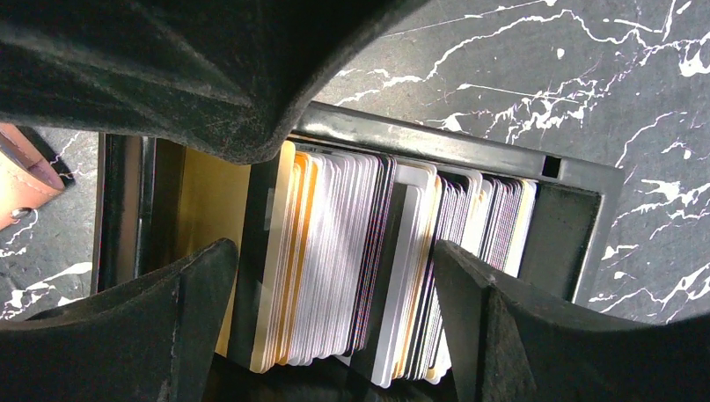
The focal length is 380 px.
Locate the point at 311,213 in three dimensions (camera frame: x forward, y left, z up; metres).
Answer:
(0.142, 0.016, -0.005)

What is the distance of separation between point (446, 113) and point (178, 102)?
153mm

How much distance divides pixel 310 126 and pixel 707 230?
317 millimetres

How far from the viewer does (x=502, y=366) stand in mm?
84

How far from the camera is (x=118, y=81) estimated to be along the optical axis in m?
0.06

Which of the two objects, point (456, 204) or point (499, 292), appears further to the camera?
point (456, 204)

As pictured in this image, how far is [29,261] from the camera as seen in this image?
0.16 meters

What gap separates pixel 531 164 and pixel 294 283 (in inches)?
3.82

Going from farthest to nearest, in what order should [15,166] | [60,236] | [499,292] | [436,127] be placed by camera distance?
[436,127]
[60,236]
[15,166]
[499,292]

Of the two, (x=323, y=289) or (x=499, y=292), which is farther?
(x=323, y=289)

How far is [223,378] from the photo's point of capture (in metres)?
0.15

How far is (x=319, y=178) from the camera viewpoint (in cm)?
13.6

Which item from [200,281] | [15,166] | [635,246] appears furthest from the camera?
[635,246]

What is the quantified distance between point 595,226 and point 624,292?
0.16 meters

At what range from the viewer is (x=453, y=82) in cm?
19.4

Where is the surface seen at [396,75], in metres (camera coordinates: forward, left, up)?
(0.185, -0.020, 0.061)

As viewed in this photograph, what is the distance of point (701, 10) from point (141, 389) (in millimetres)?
331

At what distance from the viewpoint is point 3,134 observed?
0.470 ft

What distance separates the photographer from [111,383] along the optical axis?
0.07 meters

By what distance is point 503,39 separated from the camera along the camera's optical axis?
19.6 centimetres

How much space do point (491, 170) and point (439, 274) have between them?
0.04 meters

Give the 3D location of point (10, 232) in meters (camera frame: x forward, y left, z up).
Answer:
(0.154, 0.142, -0.013)
